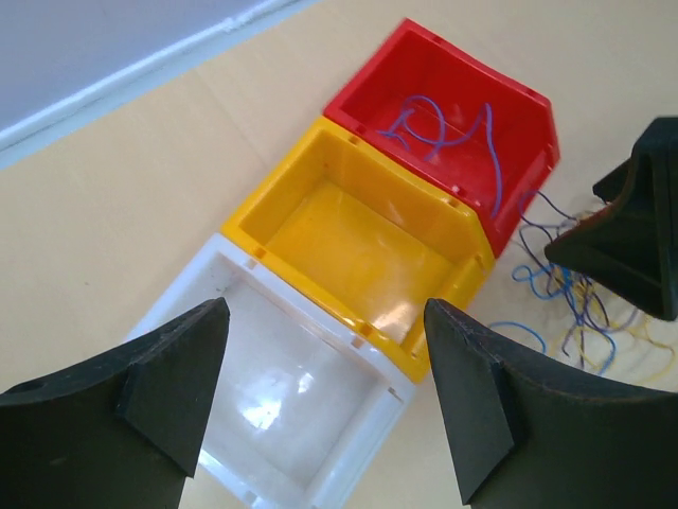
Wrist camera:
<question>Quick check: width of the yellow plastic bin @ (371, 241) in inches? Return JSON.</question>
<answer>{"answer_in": 4.6}</answer>
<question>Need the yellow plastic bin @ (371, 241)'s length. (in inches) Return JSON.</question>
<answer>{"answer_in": 6.6}</answer>
